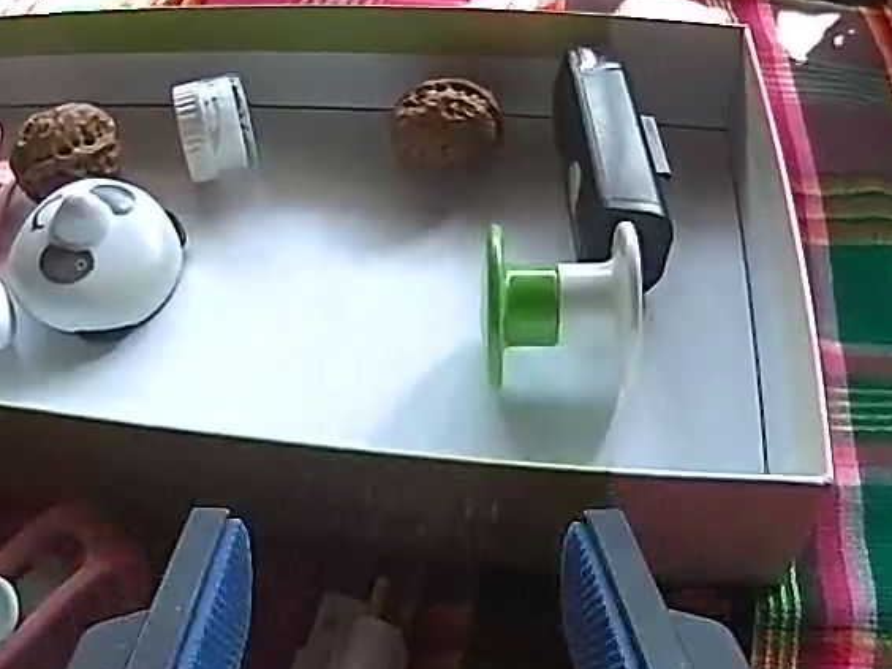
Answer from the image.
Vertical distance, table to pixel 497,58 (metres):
0.02
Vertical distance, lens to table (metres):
0.16
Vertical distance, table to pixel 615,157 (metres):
0.03
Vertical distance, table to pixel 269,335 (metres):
0.00
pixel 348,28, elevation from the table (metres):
0.03
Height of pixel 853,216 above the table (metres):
0.00
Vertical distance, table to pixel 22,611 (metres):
0.02
